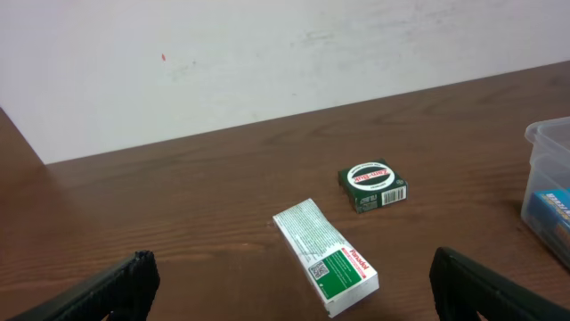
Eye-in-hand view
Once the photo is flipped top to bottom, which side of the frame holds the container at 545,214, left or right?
right

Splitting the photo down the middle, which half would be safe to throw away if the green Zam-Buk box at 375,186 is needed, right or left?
left

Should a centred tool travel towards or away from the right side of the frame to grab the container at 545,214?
towards

